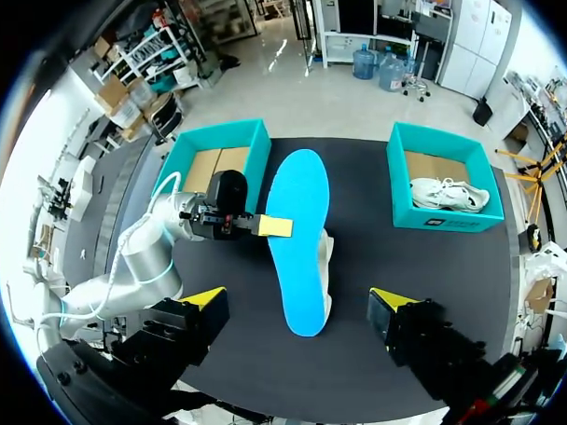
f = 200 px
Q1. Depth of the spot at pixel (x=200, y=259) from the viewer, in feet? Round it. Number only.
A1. 2

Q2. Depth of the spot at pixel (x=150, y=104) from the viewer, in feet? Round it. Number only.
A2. 6

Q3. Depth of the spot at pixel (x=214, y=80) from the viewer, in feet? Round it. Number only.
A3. 8

